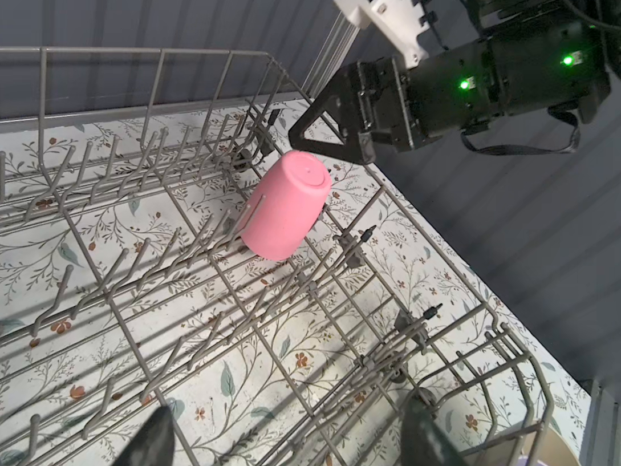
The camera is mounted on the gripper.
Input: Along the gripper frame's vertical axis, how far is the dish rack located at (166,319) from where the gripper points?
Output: Down: 18.4 centimeters
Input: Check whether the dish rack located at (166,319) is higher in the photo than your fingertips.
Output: Yes
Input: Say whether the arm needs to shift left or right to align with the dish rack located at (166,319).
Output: Left
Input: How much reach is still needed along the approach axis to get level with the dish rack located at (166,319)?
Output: 24.2 centimeters
